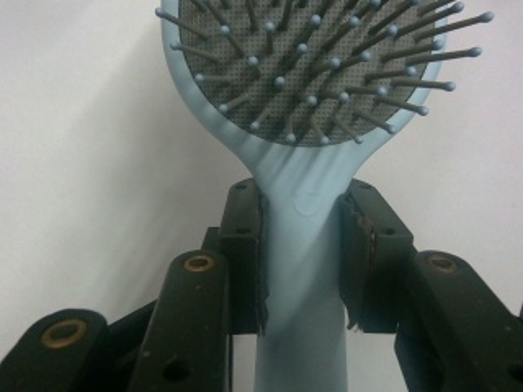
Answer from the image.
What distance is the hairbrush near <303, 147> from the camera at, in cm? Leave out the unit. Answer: 8.8
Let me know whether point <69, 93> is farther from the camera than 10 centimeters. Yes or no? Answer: Yes
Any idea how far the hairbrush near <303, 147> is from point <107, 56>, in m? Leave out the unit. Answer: 0.156
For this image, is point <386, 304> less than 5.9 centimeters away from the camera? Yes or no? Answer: No
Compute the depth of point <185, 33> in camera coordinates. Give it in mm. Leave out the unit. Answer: 85
